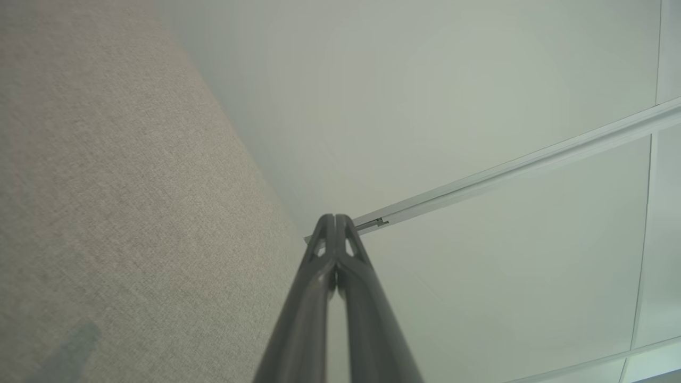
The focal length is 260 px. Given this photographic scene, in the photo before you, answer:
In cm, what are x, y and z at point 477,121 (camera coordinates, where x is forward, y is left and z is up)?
(64.3, -34.1, 20.4)

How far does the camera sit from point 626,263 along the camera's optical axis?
83.8 cm

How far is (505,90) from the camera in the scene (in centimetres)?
60.8

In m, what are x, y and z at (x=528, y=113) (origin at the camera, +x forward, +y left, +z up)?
(0.630, -0.465, 0.223)

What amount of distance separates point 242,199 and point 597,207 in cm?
98.7

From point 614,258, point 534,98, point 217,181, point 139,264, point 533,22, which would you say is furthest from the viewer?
point 614,258

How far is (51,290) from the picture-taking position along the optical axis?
4.75 inches

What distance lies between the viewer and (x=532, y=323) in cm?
97.1

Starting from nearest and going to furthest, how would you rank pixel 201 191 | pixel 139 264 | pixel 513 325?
1. pixel 139 264
2. pixel 201 191
3. pixel 513 325

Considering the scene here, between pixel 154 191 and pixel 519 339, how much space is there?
1308 millimetres

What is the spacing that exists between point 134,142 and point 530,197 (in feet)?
2.93

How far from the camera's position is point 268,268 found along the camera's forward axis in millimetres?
307

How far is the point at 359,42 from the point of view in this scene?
56.7 cm

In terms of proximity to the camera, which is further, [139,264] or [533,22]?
[533,22]

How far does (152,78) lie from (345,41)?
43.8 centimetres

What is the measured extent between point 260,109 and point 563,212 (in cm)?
90.9

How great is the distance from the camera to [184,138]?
0.26 metres

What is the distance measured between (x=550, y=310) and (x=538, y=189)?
0.54 m

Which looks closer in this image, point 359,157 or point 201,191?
point 201,191

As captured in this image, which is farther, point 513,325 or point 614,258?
point 513,325

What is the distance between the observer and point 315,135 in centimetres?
66.1

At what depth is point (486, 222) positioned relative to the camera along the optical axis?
30.80 inches

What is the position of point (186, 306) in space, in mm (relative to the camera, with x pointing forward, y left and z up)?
(187, 112, -75)
